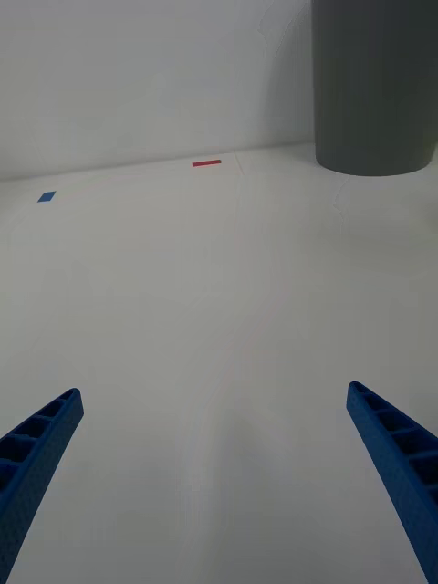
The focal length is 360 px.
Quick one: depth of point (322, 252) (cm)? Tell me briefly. The depth of point (322, 252) is 32.5cm.
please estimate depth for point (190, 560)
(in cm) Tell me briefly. Point (190, 560) is at a depth of 14.7cm.
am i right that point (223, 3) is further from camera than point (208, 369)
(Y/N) Y.
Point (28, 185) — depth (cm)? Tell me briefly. In this image, the depth of point (28, 185) is roughly 56.5cm.
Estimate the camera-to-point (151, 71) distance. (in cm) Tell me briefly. The distance from the camera to point (151, 71) is 51.4cm.
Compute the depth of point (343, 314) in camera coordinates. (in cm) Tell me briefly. Relative to the camera, point (343, 314) sits at a depth of 25.6cm.
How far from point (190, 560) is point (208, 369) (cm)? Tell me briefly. The estimated distance from point (190, 560) to point (208, 369) is 10.3cm.
